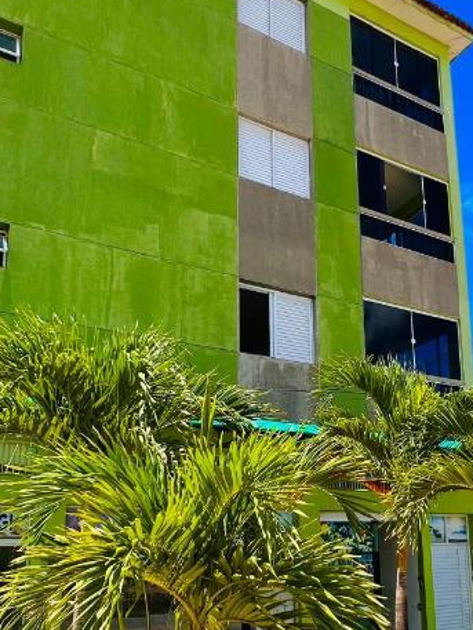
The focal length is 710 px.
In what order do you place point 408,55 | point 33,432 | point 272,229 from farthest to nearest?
1. point 408,55
2. point 272,229
3. point 33,432

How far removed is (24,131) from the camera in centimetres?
1128

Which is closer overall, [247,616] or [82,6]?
[247,616]

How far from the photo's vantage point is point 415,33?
18.5 meters

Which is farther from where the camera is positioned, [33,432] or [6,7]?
[6,7]

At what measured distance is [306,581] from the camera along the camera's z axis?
170 inches

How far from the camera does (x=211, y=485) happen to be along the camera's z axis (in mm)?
4335

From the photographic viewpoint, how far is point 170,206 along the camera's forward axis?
12.7 meters

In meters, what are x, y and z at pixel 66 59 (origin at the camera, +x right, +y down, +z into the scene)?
(-2.91, -4.35, 12.07)

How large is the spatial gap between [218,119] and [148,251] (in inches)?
132

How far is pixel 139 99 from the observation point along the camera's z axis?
12786 mm

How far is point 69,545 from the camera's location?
14.8 feet

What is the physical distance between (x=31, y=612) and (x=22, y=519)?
5.95 ft

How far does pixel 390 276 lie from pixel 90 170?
7.19 m

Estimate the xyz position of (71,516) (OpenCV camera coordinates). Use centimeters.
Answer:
(-189, 230, 790)

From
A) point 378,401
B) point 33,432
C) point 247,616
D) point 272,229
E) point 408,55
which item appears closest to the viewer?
point 247,616

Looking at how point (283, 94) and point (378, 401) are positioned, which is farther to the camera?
point (283, 94)

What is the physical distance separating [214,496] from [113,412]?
293 cm

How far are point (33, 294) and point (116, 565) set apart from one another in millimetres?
7469

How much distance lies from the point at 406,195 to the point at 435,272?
2.32 m

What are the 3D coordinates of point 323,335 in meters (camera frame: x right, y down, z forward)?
(1.71, 0.42, 14.13)

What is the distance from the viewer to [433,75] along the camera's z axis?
61.2 feet

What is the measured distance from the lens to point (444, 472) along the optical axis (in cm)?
900
